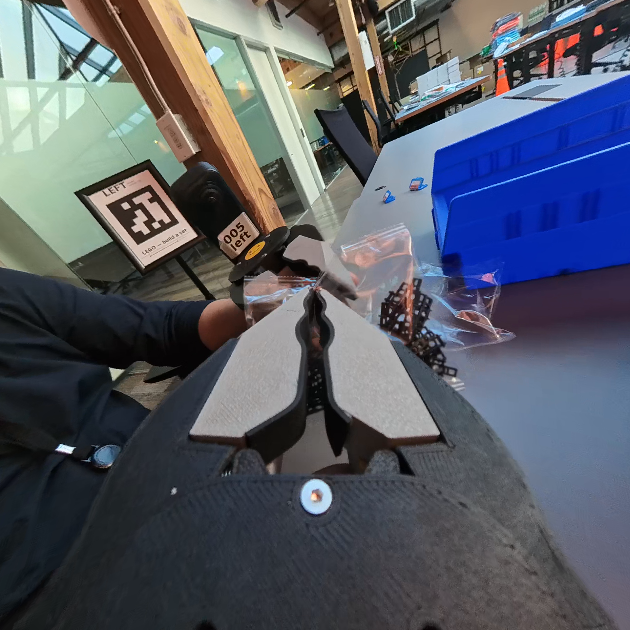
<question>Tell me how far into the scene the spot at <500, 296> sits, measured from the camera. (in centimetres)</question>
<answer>24.9 centimetres</answer>
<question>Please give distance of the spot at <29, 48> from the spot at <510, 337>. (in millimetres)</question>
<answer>2822 millimetres</answer>
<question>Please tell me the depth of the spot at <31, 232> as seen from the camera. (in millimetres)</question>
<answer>1456 millimetres</answer>
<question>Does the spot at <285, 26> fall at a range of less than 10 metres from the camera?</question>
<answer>yes</answer>
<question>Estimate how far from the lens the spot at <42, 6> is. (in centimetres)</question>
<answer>167.5 centimetres</answer>
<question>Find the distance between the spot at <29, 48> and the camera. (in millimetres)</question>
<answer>1581 millimetres</answer>
